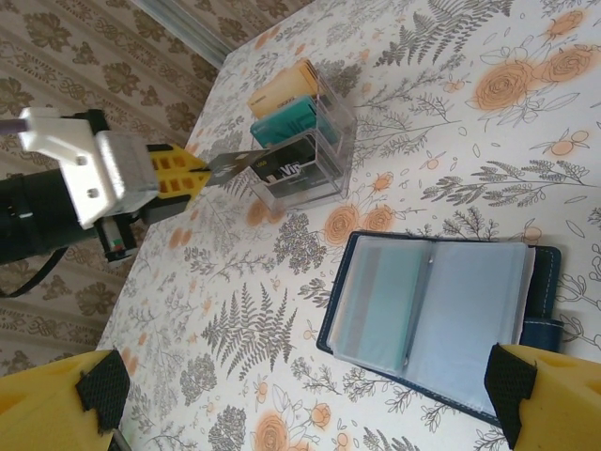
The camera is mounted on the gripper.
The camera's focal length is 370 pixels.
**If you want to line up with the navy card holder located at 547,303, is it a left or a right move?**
Right, judging by the image.

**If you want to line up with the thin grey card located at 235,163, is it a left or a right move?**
Left, that's it.

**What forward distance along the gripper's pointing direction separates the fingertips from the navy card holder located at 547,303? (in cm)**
About 9.0 cm, forward only.

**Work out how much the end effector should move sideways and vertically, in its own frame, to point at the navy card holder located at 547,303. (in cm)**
The gripper should go 13.2 cm to the right and 5.0 cm down.

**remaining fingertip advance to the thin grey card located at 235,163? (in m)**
0.272 m along the approach axis.

